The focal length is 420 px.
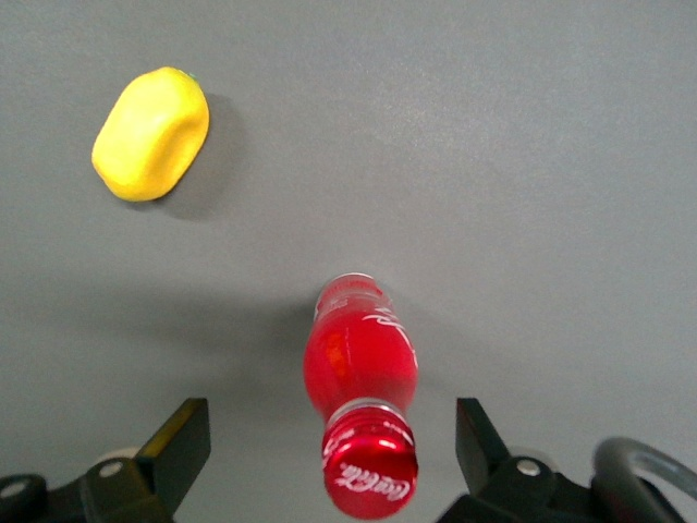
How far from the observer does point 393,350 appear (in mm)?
158

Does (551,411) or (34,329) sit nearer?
(34,329)

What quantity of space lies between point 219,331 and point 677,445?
0.359 metres

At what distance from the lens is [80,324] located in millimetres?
283

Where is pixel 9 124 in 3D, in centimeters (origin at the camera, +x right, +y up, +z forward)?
(-21.7, 8.7, 26.3)

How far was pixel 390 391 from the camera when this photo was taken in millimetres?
142

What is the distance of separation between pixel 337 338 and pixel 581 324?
22.3cm

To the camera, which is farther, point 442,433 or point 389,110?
point 442,433

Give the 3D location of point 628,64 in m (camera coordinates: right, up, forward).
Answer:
(0.186, 0.133, 0.280)

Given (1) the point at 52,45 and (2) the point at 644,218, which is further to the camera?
(2) the point at 644,218

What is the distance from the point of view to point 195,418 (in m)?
0.129

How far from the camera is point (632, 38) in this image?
27.8 centimetres

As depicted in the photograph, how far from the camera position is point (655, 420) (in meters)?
0.319

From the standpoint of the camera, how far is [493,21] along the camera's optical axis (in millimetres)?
271

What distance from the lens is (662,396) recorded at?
0.317 metres

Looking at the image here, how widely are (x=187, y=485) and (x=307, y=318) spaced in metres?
0.171

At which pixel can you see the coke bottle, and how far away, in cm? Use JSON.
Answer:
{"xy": [361, 360], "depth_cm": 15.0}

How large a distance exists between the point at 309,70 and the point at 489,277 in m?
0.184
